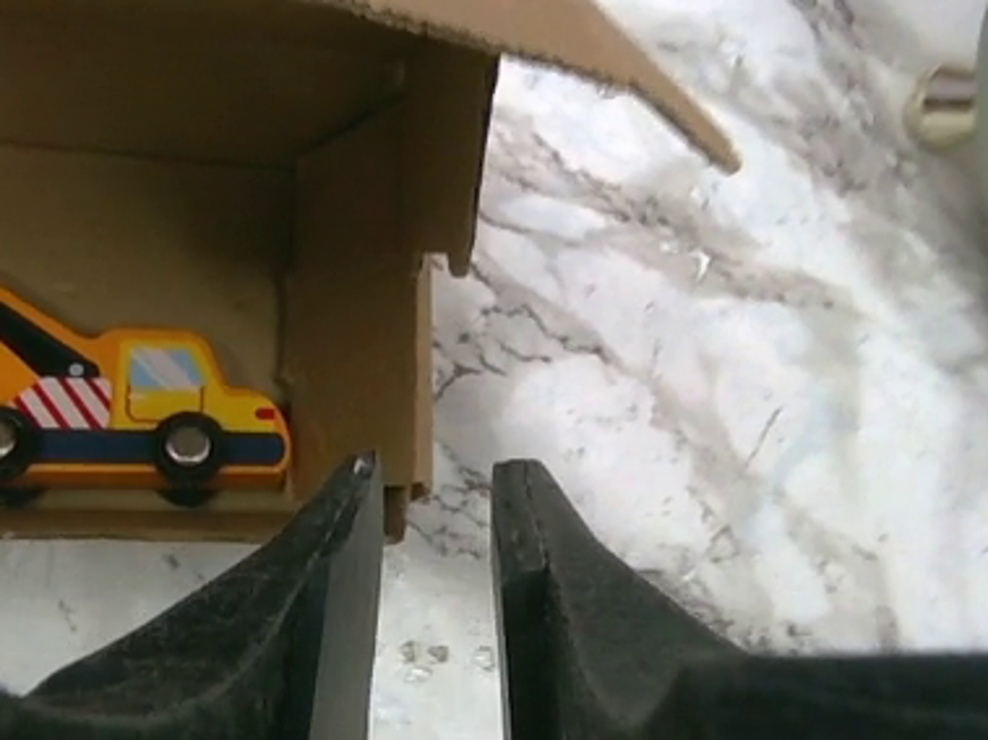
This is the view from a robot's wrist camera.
When the cardboard near (x=157, y=97) is moved to the orange toy car, is the motion up or down in the image?
1: up
2: down
2
Determine whether the orange toy car must move left or right to become horizontally centred in the image.
1: left
2: right
2
Would a 0.07 metres advance along the gripper axis leave the fingertips short of the level of the cardboard near (x=157, y=97)?
1: No
2: Yes
2
Does the cardboard near (x=157, y=97) have to shift right or left so it's in the horizontal middle of the photo?
1: right
2: left
1
If the camera-carrying gripper advances 0.02 metres, do the fingertips stop short of the point even with the orange toy car?
1: No
2: Yes
2
